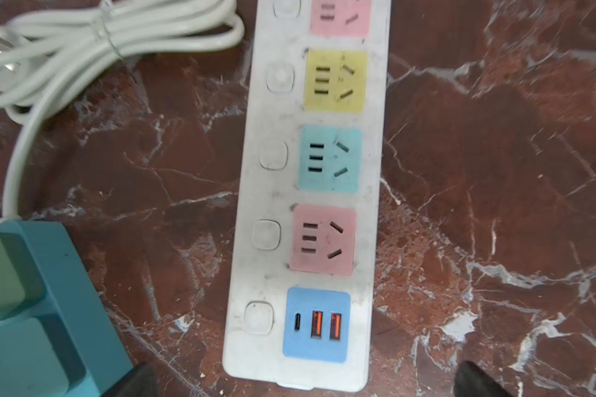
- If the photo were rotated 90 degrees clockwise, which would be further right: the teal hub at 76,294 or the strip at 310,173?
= the strip
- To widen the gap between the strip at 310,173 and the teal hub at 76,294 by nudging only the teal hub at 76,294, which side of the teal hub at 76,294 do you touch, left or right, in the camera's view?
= right
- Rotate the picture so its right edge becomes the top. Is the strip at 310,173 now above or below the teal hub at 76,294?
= above
